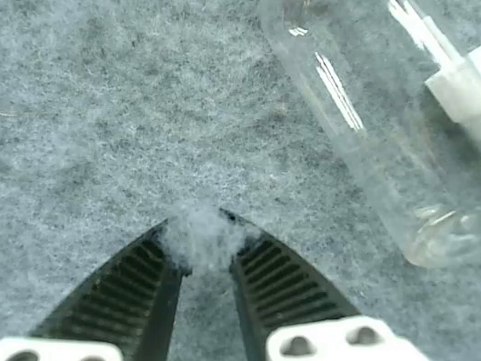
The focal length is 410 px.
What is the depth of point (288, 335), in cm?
7.6
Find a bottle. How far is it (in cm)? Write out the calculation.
Pixel: (408, 105)
Edge pixels: (329, 134), (464, 50)
Size in pixels = sqrt((464 - 329)**2 + (134 - 50)**2) = 159 px
Real size ~ 5.5 cm
Distance = focal length * real size / size in pixels = 410 * 5.5 / 159 = 14.2 cm
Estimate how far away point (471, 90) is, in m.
0.122
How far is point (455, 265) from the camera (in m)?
0.135
